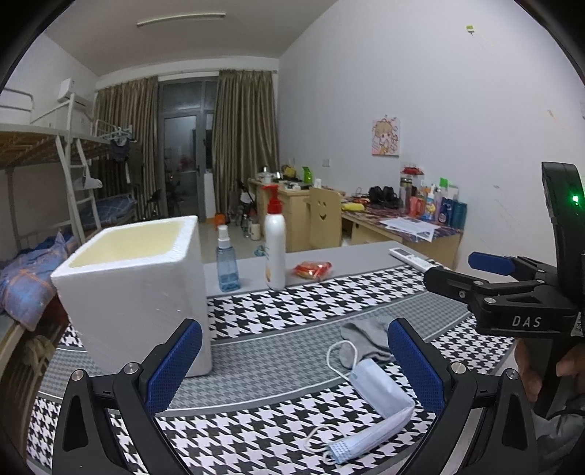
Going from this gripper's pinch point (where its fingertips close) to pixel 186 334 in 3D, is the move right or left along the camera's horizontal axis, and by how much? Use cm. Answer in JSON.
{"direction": "left", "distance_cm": 4.9}

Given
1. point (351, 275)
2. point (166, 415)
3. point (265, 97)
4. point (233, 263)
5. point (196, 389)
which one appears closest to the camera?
point (166, 415)

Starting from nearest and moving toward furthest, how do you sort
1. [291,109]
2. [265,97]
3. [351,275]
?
[351,275], [291,109], [265,97]

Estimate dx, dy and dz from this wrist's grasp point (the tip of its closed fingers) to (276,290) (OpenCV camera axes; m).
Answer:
(-0.034, 0.034, 0.301)

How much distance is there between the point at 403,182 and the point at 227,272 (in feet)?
3.813

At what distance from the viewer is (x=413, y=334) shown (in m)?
0.088

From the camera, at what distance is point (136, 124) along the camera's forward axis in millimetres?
2490

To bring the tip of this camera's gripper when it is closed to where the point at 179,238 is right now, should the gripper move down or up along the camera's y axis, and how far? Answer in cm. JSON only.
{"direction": "up", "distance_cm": 5.3}

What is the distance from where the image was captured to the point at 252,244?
8.953 ft

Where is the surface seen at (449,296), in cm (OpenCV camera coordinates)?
(10.5, 2.9, 12.5)

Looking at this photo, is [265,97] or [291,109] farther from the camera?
[265,97]

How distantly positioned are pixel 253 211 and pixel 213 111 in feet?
6.593

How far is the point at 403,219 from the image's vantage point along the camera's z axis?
3.466 feet

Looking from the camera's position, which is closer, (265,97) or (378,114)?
(378,114)

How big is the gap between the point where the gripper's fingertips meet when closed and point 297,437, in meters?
0.152

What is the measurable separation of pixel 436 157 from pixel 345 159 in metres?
1.004

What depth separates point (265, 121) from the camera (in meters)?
3.333

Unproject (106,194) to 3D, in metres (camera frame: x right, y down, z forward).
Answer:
(-3.117, -1.000, 2.658)

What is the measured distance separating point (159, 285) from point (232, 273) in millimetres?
242

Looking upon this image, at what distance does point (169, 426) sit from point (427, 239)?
938 mm

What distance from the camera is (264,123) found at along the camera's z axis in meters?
3.341

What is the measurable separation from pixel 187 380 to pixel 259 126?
392.0 cm

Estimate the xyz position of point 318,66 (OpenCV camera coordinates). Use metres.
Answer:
(0.283, -2.239, 1.974)

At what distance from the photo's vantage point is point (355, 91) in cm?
156.0

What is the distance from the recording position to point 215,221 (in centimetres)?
326.7

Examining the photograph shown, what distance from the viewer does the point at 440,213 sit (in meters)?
1.051

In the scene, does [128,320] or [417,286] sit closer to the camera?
[128,320]
